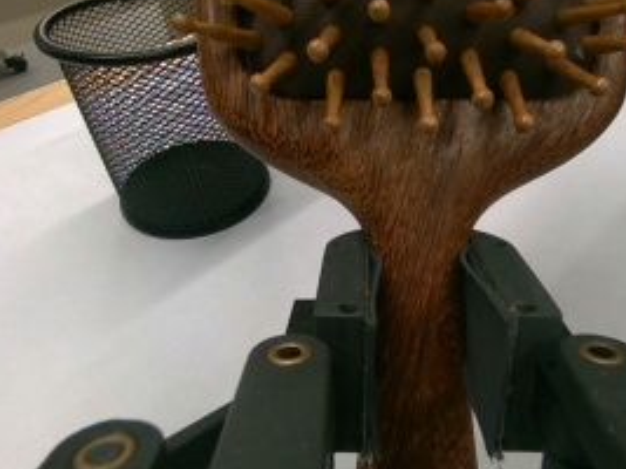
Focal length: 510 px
Quick one: depth of the point at (66, 202) in centimetres? Digits only. 30.2
Give the depth of the point at (291, 80) relative to the camera. Give it in centimetres. Digits only. 8.5
what depth is the point at (355, 22) at
Give it in centimetres. Digits only. 8.2
does the camera sit more than 9.8 centimetres from the point at (615, 41)
True or false? false
19 centimetres — is the point at (287, 266) closer than that to the camera? True or false? false
Estimate the camera's range to the point at (305, 223). Give it in centimetres. Digits only. 26.7
